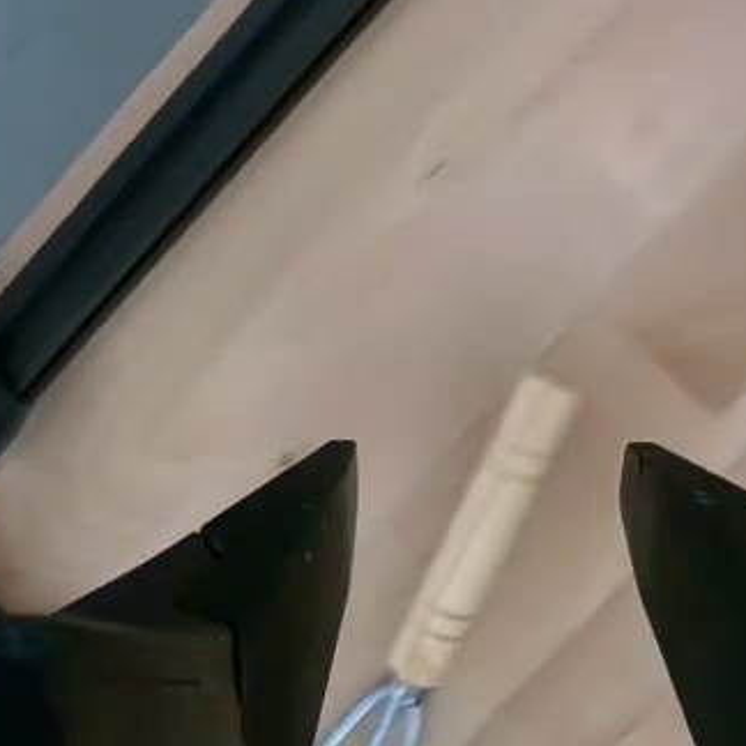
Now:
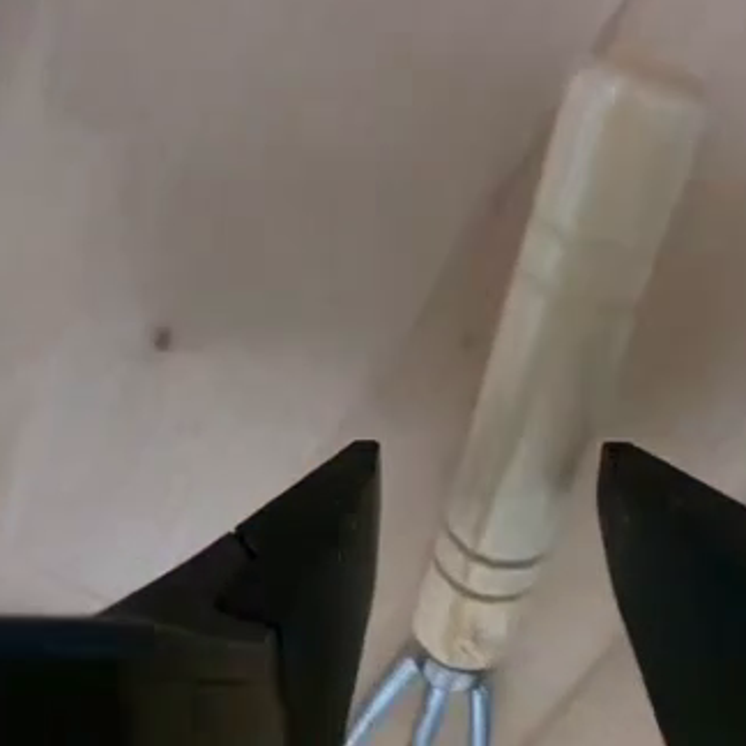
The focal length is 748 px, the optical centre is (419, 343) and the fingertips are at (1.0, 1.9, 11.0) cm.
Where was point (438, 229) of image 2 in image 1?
[442, 435]
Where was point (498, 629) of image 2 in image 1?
[441, 660]
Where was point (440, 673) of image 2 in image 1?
[399, 690]
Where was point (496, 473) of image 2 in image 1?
[454, 564]
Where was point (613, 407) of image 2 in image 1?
[522, 544]
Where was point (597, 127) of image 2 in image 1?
[527, 402]
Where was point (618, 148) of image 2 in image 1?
[537, 408]
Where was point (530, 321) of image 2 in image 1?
[485, 483]
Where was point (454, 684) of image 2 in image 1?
[405, 700]
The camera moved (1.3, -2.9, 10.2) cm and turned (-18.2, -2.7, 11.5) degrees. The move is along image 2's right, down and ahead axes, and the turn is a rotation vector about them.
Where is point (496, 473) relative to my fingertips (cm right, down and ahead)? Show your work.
In image 1: (454, 564)
Lens distortion: small
Without the rotation = (454, 564) rotated by (18.2, 2.7, -11.5) degrees = (506, 308)
Parallax in y = 308 - 473 = -165 px
Pixels from centre = 308 - 343 = -35 px
Depth = (focal length × move down - pixels from centre × move ahead) / parallax = (748 × (-2.9) - (-35) × 10.2) / (-165) = (-2169.2 - (-357)) / (-165) = -1812.2 / (-165) = 11.0 cm
Right of the camera = (x - centre x) × depth / focal length = (496 - 419) × 11.0 / 748 = 1.1 cm
Down from the camera = (y - centre y) × depth / focal length = (473 - 343) × 11.0 / 748 = 1.9 cm
Offset = (right, down, depth) - fingertips = (1.1, 1.9, 11.0) - (1.0, 1.9, 11.0) = (0.1, 0.0, 0.0) cm
Between the fingers? yes
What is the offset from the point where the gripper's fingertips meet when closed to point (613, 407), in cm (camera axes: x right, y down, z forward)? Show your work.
In image 1: (522, 544)
Lens distortion: small
Without the rotation = (522, 544) rotated by (18.2, 2.7, -11.5) degrees = (569, 276)
Parallax in y = 276 - 407 = -131 px
Pixels from centre = 276 - 343 = -67 px
Depth = (focal length × move down - pixels from centre × move ahead) / parallax = (748 × (-2.9) - (-67) × 10.2) / (-131) = (-2169.2 - (-683.4)) / (-131) = -1485.8 / (-131) = 11.3 cm
Right of the camera = (x - centre x) × depth / focal length = (613 - 419) × 11.3 / 748 = 2.9 cm
Down from the camera = (y - centre y) × depth / focal length = (407 - 343) × 11.3 / 748 = 1.0 cm
Offset = (right, down, depth) - fingertips = (2.9, 1.0, 11.3) - (1.0, 1.9, 11.0) = (1.9, -0.9, 0.3) cm
Between the fingers? maybe
